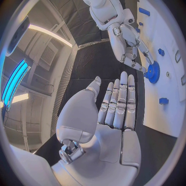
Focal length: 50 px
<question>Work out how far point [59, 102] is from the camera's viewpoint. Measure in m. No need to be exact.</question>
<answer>Looking through the camera, point [59, 102] is about 1.13 m away.</answer>
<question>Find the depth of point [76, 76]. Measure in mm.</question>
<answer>The z-distance from the camera to point [76, 76] is 1025 mm.</answer>
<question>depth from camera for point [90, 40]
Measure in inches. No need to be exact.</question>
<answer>The distance between the lens and point [90, 40] is 39 in.</answer>
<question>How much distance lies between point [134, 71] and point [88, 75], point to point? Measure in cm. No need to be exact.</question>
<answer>The distance from point [134, 71] to point [88, 75] is 73 cm.</answer>
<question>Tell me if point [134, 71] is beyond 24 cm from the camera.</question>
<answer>Yes.</answer>
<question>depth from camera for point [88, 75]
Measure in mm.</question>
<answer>From where the picture was taken, point [88, 75] is about 895 mm away.</answer>
